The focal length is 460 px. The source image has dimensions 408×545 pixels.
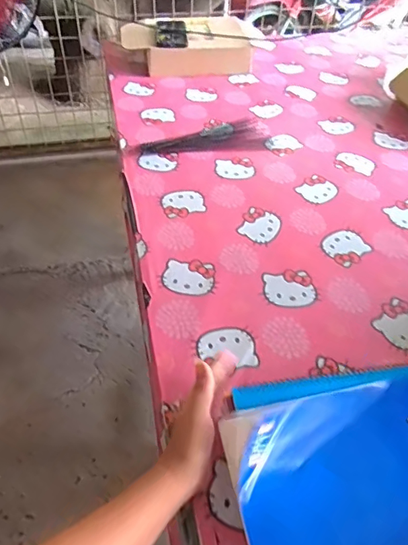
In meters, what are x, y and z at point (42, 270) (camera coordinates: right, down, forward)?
(-0.668, -0.007, 1.895)

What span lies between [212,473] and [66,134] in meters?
1.38

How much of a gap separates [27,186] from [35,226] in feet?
0.59

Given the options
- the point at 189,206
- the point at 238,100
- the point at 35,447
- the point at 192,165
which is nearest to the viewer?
the point at 189,206

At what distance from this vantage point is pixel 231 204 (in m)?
0.83

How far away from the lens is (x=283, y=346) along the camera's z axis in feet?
2.04

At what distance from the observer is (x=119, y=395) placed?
1.52 meters

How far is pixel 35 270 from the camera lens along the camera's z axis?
1.89 metres

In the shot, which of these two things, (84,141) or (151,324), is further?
(84,141)

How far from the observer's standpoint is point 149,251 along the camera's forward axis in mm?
736

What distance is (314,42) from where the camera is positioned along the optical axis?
1403 mm

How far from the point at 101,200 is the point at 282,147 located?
1002 millimetres

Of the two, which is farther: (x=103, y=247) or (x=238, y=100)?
(x=103, y=247)

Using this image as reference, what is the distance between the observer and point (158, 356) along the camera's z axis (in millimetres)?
596

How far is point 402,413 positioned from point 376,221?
0.42m

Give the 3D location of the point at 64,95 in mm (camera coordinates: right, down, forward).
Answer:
(-461, -582, 1503)

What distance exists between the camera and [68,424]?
56.68 inches

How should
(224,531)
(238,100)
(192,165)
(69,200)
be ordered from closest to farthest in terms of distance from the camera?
1. (224,531)
2. (192,165)
3. (238,100)
4. (69,200)

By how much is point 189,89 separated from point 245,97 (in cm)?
14.3

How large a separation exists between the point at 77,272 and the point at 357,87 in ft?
4.12

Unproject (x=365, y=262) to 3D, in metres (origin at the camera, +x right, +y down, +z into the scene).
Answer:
(0.264, -0.017, 0.744)

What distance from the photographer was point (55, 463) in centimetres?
138.7

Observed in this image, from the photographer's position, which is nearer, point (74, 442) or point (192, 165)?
point (192, 165)
